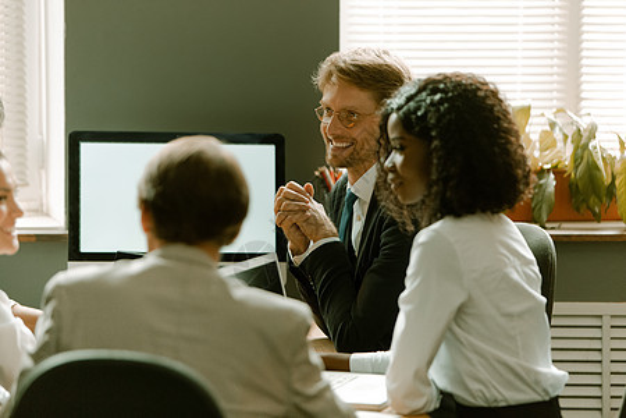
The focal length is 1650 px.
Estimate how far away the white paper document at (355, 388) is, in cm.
283.4
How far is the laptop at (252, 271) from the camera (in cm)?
340.7
